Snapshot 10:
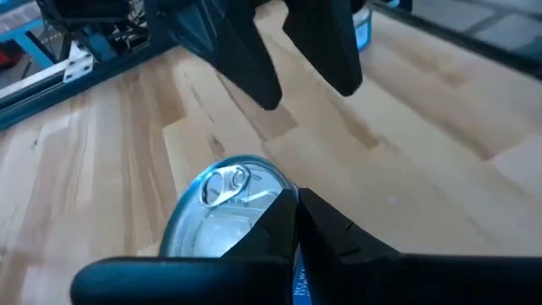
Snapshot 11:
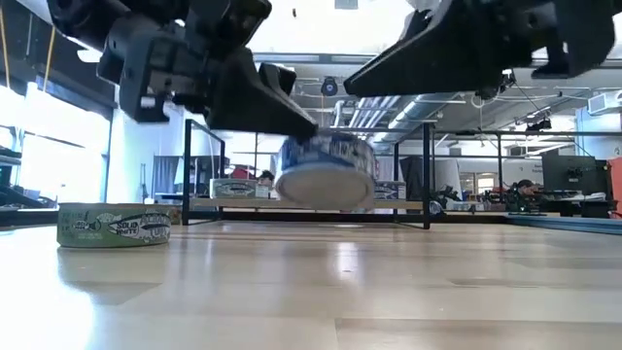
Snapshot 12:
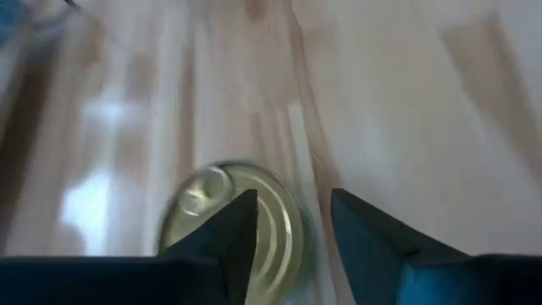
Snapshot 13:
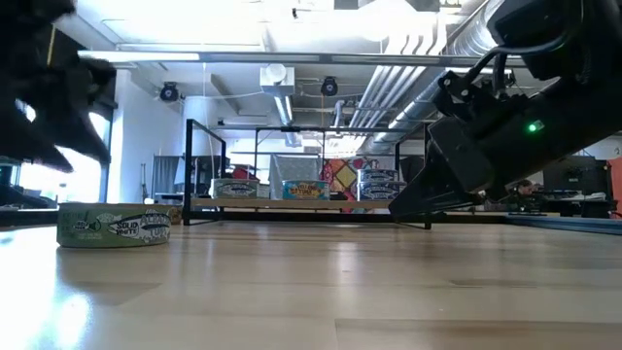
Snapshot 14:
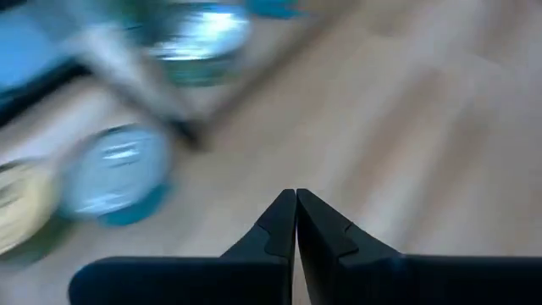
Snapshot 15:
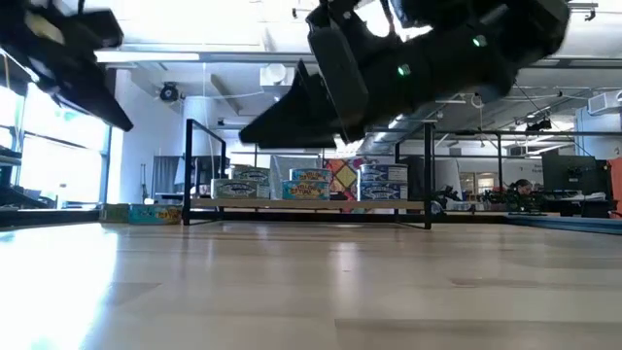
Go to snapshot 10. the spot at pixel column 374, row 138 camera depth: 23 centimetres
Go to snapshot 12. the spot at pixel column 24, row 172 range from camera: 29 centimetres
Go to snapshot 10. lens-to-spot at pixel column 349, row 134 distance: 24 centimetres
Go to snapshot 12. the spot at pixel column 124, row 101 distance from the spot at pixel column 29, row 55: 25 centimetres
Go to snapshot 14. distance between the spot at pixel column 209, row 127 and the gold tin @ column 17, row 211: 17 centimetres
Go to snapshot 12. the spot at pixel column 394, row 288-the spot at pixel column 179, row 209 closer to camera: the spot at pixel column 394, row 288
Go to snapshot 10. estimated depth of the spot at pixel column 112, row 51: 44 centimetres
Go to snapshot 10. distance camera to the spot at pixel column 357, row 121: 25 centimetres
